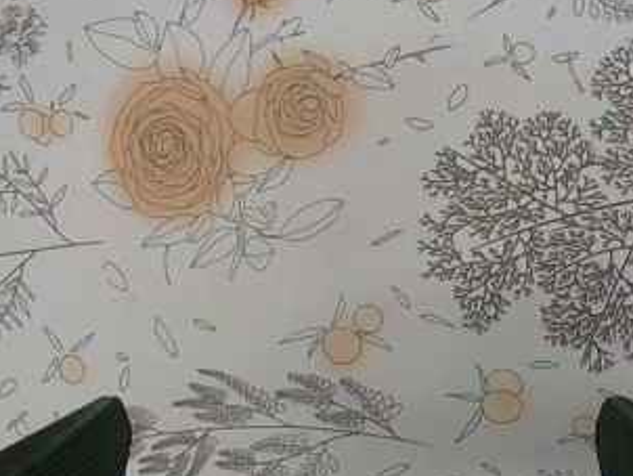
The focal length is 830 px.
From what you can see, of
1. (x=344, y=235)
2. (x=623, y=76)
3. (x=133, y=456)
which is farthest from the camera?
(x=133, y=456)

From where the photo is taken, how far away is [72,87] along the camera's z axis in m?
0.258

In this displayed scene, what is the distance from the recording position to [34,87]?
263mm

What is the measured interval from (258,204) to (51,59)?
0.081m

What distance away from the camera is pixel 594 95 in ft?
0.686

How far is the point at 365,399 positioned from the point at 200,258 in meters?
0.064

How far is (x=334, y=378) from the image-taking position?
0.233 meters

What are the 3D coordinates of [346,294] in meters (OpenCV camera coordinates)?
(0.009, 0.016, 0.231)

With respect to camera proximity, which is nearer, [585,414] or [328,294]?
[585,414]

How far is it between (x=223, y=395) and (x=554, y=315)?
9.9cm

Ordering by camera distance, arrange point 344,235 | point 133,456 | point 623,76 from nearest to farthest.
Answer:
point 623,76
point 344,235
point 133,456

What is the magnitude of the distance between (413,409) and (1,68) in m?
0.165

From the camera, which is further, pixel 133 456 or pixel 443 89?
pixel 133 456

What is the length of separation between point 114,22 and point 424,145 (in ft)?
0.332

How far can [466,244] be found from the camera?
0.220m

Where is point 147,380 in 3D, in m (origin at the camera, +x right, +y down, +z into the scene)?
(-0.051, 0.044, 0.252)

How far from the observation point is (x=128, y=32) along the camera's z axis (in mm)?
252

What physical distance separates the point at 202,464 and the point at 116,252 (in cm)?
6.9

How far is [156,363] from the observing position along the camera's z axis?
0.251m

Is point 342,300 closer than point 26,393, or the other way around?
point 342,300

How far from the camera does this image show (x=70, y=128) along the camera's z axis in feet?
0.850

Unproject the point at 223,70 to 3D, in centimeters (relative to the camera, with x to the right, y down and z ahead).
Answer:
(-2.6, -4.7, 24.2)

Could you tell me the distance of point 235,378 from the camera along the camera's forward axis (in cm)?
24.2
